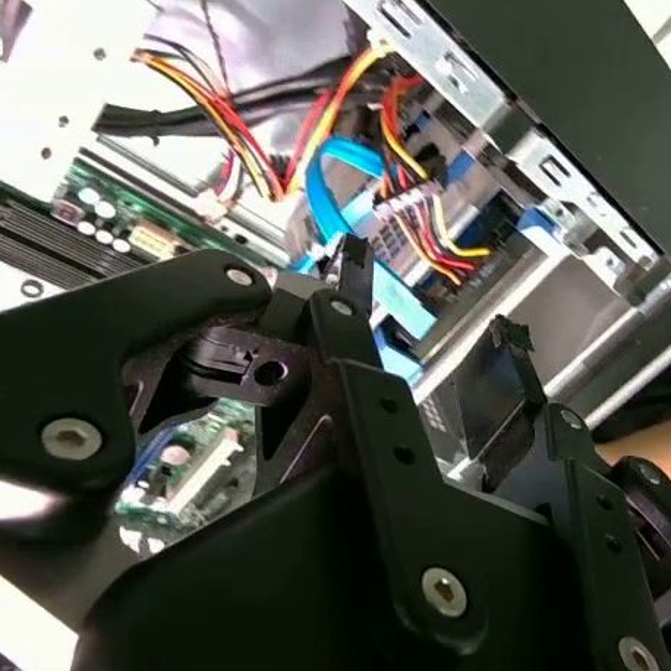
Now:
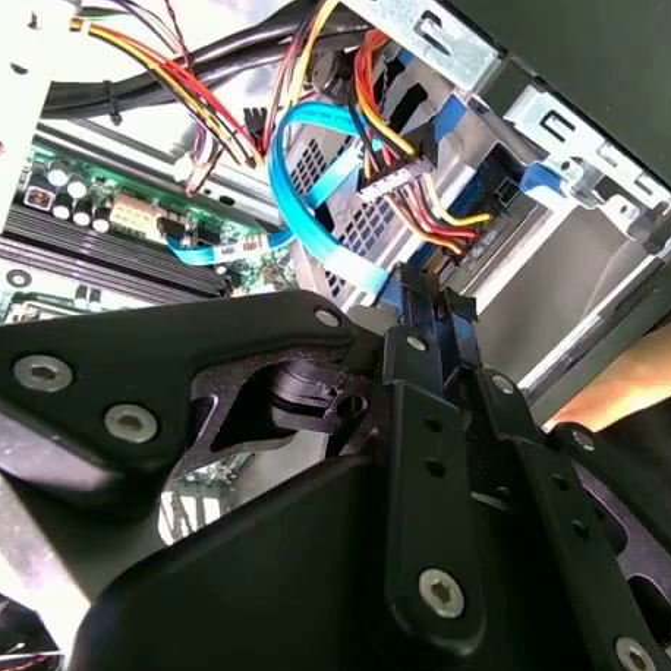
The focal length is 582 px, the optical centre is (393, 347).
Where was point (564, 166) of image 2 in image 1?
[558, 213]
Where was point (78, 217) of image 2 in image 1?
[100, 235]
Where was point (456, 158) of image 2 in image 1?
[462, 201]
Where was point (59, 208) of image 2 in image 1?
[84, 224]
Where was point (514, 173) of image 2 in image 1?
[513, 217]
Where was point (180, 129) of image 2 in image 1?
[208, 168]
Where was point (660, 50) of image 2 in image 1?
[644, 113]
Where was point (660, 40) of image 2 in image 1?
[644, 104]
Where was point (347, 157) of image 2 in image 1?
[366, 196]
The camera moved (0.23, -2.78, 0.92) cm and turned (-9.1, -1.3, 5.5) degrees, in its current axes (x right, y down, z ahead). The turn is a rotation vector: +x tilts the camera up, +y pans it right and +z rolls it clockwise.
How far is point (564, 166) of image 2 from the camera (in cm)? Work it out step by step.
Match in image 1: (558, 213)
Lens distortion: small
With the camera's turn undone = (558, 213) rotated by (9.1, 1.3, -5.5) degrees = (563, 93)
Disparity in y = 93 - 166 = -73 px
Pixels from centre = 93 - 347 = -254 px
Depth = (focal length × move down - pixels from centre × move ahead) / disparity = (582 × (-2.78) - (-254) × 0.92) / (-73) = (-1617.96 - (-233.68)) / (-73) = -1384.28 / (-73) = 19.0 cm
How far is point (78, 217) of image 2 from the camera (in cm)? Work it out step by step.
Match in image 1: (100, 235)
Lens distortion: small
With the camera's turn undone = (100, 235) rotated by (9.1, 1.3, -5.5) degrees = (91, 167)
Disparity in y = 167 - 217 = -50 px
Pixels from centre = 167 - 347 = -180 px
Depth = (focal length × move down - pixels from centre × move ahead) / disparity = (582 × (-2.78) - (-180) × 0.92) / (-50) = (-1617.96 - (-165.6)) / (-50) = -1452.36 / (-50) = 29.0 cm
